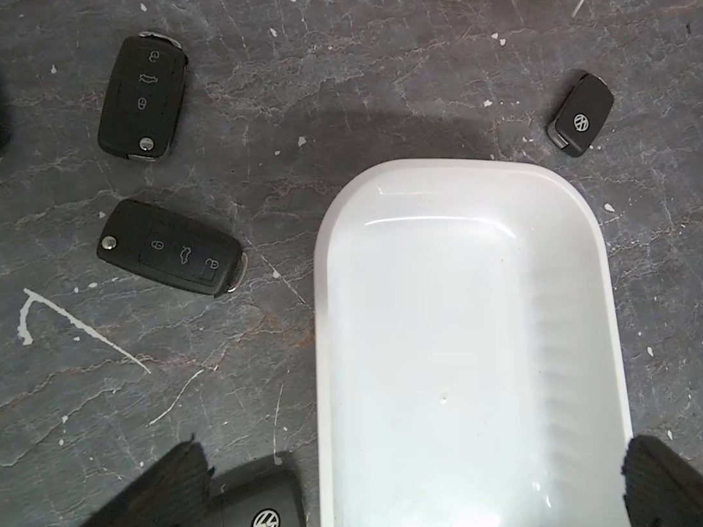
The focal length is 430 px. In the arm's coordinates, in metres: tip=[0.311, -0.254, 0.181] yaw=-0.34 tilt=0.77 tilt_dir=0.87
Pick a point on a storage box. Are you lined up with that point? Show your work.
Storage box: at (468, 337)
Going straight down, the gripper lands at: (321, 390)
Error right in the picture ≈ 0.090 m
Error up in the picture ≈ 0.028 m
Picture right, in the arm's axes = (cos(yaw), sin(yaw)) = (cos(-0.34), sin(-0.34)) = (0.943, -0.333)
Picture up, in the arm's axes = (-sin(yaw), cos(yaw)) = (0.333, 0.943)
Move = error right × picture right + error up × picture up = 0.090 × (0.943, -0.333) + 0.028 × (0.333, 0.943) = (0.094, -0.004) m
Target = tip + move = (0.311, -0.254) + (0.094, -0.004) = (0.405, -0.258) m
Length of the move = √(0.094² + (-0.004)²) = 0.094 m
Lined up (within 0.02 m)? 0.094 ≥ 0.02, so no
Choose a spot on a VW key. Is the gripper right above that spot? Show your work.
VW key: at (261, 525)
Going straight down, the gripper lands at: (321, 390)
Error right in the picture ≈ -0.028 m
Error up in the picture ≈ -0.056 m
Picture right, in the arm's axes = (cos(yaw), sin(yaw)) = (cos(-0.34), sin(-0.34)) = (0.943, -0.333)
Picture up, in the arm's axes = (-sin(yaw), cos(yaw)) = (0.333, 0.943)
Move = error right × picture right + error up × picture up = -0.028 × (0.943, -0.333) + (-0.056) × (0.333, 0.943) = (-0.045, -0.043) m
Target = tip + move = (0.311, -0.254) + (-0.045, -0.043) = (0.266, -0.297) m
Length of the move = √((-0.045)² + (-0.043)²) = 0.062 m
Lined up (within 0.02 m)? 0.062 ≥ 0.02, so no
